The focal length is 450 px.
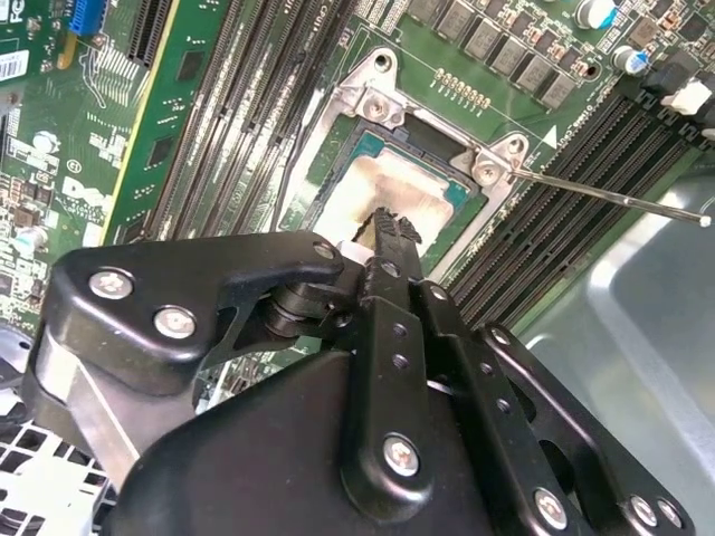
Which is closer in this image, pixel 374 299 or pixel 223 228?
pixel 374 299

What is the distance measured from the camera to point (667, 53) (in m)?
0.140

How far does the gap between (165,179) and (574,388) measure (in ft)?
0.570

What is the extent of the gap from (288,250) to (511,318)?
132mm

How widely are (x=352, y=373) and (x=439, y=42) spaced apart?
112mm

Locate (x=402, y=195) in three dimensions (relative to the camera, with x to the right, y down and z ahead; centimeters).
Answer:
(1.7, -2.6, 16.3)

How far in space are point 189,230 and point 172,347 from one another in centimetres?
12.2

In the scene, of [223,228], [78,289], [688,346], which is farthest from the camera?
[223,228]

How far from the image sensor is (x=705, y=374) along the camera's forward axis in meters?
0.134

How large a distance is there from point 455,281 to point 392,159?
6.4 centimetres

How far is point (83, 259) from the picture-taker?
2.75 inches

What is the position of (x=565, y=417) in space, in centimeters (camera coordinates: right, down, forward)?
(4.8, 3.4, 10.0)

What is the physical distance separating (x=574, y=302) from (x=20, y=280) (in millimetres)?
243

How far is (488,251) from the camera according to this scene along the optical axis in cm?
17.9

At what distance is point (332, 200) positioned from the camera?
0.538 feet

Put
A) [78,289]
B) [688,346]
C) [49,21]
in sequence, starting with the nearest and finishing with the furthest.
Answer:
1. [78,289]
2. [49,21]
3. [688,346]

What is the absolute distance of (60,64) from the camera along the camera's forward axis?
5.31 inches

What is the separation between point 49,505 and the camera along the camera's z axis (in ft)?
0.725

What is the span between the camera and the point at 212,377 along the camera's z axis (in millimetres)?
225

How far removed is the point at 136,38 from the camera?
5.24 inches

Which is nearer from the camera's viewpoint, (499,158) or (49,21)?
(49,21)

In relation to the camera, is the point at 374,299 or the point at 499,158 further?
the point at 499,158

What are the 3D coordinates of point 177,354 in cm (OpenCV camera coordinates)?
(-2.6, 1.3, 6.4)
